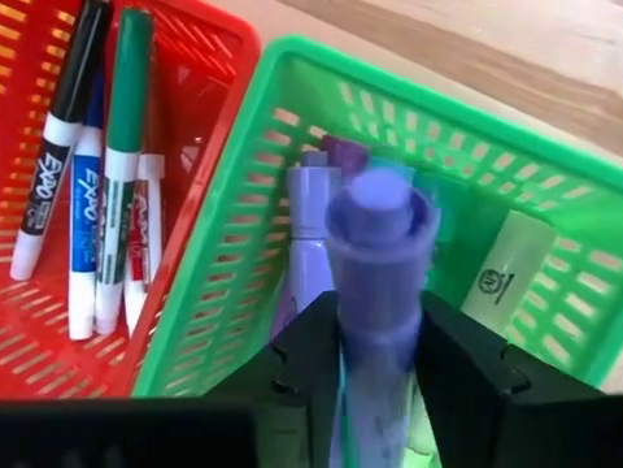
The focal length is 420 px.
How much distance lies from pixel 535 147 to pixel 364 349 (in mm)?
62

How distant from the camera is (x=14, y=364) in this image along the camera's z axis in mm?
167

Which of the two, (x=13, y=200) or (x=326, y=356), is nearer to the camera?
(x=326, y=356)

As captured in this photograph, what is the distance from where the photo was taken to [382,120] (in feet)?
0.406

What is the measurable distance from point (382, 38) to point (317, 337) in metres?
0.127

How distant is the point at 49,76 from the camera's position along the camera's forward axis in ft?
0.587

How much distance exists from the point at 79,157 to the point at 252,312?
0.094 metres

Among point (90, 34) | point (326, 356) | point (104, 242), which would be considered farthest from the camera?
point (104, 242)

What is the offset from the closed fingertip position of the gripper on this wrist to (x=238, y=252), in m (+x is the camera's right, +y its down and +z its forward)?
(-0.042, -0.012, 0.032)

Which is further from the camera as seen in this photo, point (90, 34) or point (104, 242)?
point (104, 242)

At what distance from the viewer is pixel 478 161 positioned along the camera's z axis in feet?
0.394

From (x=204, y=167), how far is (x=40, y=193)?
0.325 ft

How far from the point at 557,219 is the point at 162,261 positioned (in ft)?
0.398

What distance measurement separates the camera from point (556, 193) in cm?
11.2

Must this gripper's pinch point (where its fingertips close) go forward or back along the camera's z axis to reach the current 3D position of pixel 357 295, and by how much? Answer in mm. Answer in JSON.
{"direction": "back", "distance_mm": 31}

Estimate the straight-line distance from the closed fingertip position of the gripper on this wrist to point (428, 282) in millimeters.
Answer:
43

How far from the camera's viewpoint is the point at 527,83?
0.145m

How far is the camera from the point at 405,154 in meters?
0.142

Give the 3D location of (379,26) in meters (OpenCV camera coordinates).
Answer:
(0.026, -0.079, 0.159)

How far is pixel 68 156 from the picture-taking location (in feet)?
0.566

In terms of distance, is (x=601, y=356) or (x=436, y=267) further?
(x=436, y=267)

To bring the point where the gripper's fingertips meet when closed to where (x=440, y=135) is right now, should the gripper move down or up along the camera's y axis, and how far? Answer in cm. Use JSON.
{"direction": "up", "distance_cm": 4.5}

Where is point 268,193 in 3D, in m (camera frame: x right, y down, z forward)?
(-0.014, -0.013, 0.139)

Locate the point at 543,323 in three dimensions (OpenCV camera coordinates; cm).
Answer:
(6.9, 2.6, 12.0)

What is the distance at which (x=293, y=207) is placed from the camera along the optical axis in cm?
13.8

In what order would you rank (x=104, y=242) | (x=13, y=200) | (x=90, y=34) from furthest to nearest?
(x=13, y=200)
(x=104, y=242)
(x=90, y=34)

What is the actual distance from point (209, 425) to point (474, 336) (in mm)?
55
